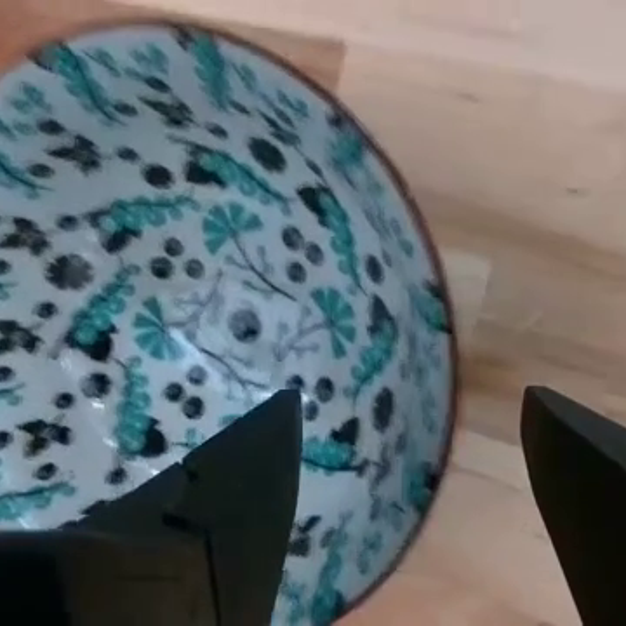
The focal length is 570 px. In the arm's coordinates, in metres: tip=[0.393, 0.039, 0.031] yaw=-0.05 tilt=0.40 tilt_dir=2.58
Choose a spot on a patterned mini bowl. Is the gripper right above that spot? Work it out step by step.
Patterned mini bowl: pixel (166, 296)
Going straight down, the gripper lands at: (418, 410)
Offset right in the picture: about -0.077 m
Offset up in the picture: about 0.016 m
Picture right, in the arm's axes = (cos(yaw), sin(yaw)) = (cos(-0.05), sin(-0.05)) = (0.999, -0.050)
Picture up, in the arm's axes = (-sin(yaw), cos(yaw)) = (0.050, 0.999)
Move = offset right * picture right + offset up * picture up = -0.077 * (0.999, -0.050) + 0.016 * (0.050, 0.999) = (-0.076, 0.020) m
Target = tip + move = (0.393, 0.039) + (-0.076, 0.020) = (0.317, 0.059) m
Length of the move = sqrt((-0.076)^2 + 0.020^2) = 0.079 m
Lined up (within 0.02 m)? 0.079 >= 0.02, so no
